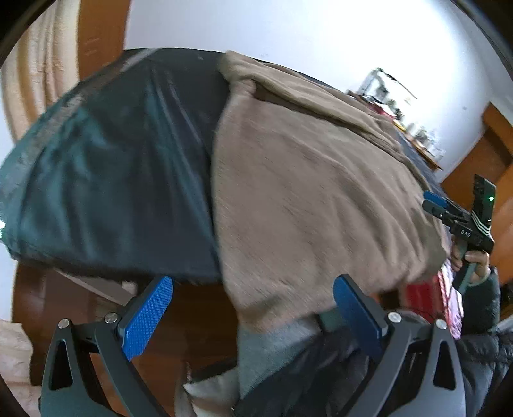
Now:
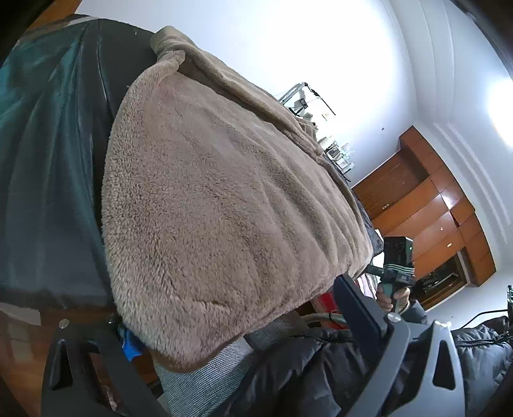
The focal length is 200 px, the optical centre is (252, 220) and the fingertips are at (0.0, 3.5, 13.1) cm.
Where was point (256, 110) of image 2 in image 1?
[331, 119]
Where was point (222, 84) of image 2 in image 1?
[294, 101]
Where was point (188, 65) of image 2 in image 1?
[259, 91]
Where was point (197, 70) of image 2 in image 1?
[269, 93]
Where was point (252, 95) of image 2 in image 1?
[324, 105]
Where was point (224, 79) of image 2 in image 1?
[296, 97]
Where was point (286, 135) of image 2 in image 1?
[363, 137]
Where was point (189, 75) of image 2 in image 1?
[263, 99]
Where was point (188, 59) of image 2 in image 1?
[259, 86]
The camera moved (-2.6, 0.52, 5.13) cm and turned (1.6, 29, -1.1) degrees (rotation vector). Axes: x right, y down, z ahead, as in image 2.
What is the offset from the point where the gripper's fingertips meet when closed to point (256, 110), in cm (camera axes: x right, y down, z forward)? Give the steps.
In image 1: (331, 119)
Lens distortion: too large to triangulate
Depth by eye ≈ 26.7 cm
Right of the camera ≈ 0.6 cm
Down from the camera ≈ -16.4 cm
Offset = (right, down, depth) − fingertips = (0.6, -16.4, 26.7) − (0.0, 3.5, 13.1) = (0.6, -19.9, 13.6) cm
Is that point where the fingertips would close? no
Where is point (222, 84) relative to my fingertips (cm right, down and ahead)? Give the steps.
In image 1: (294, 101)
Lens distortion: too large to triangulate
Depth by eye ≈ 21.4 cm
Right of the camera ≈ -4.0 cm
Down from the camera ≈ -17.7 cm
Offset = (right, down, depth) − fingertips = (-4.0, -17.7, 21.4) − (0.0, 3.5, 13.1) = (-4.0, -21.2, 8.3) cm
Is that point where the fingertips would close? no
